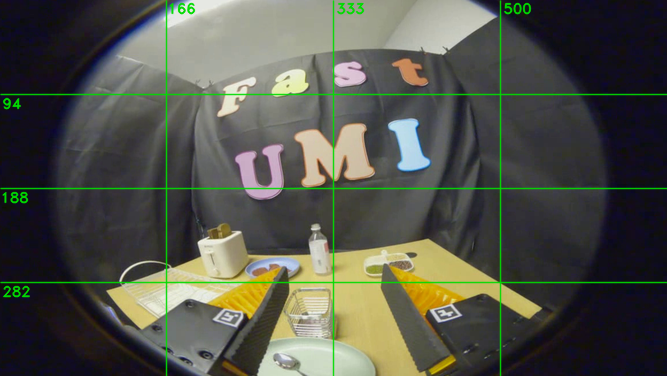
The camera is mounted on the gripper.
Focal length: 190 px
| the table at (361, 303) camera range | 14.3 inches |
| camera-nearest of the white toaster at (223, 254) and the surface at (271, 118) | the white toaster at (223, 254) |
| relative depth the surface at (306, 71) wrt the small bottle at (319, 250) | 15.4 inches |
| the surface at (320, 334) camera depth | 9.2 inches |
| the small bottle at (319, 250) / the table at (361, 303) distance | 9.3 inches |
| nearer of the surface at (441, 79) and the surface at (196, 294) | the surface at (196, 294) |
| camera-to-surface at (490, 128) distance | 26.9 inches |
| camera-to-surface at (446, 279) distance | 15.2 inches |
